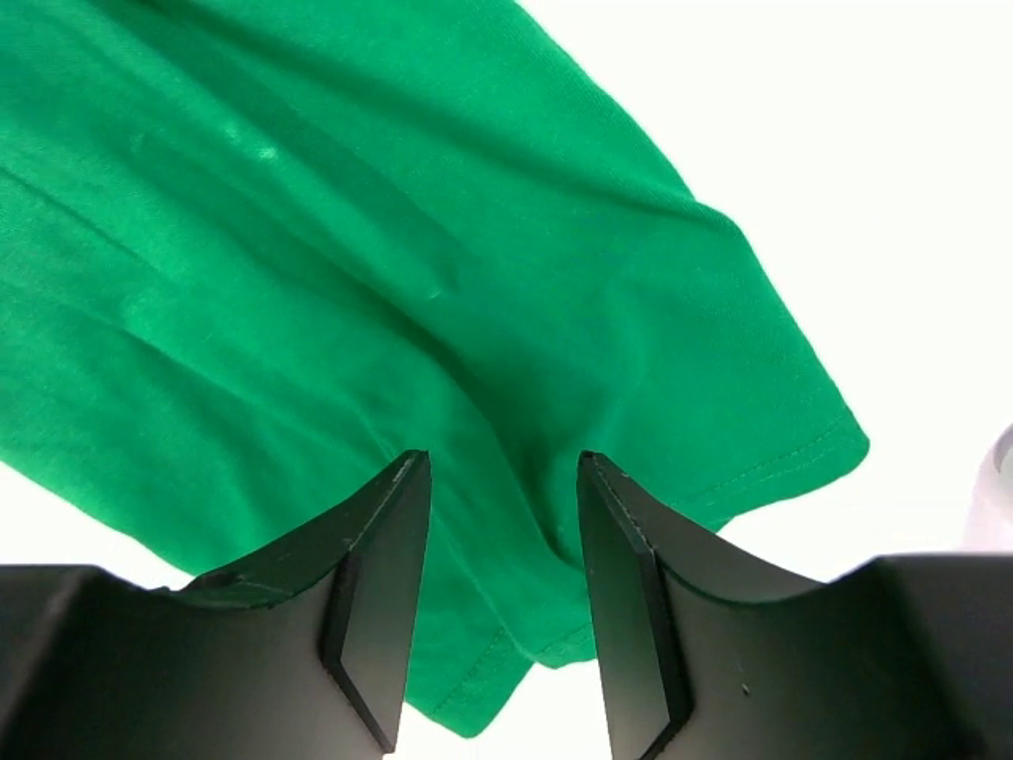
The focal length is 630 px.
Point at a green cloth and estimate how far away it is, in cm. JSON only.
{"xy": [322, 238], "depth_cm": 14.7}
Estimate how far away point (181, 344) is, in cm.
15.1
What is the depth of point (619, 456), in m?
0.193
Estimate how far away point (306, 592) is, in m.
0.065
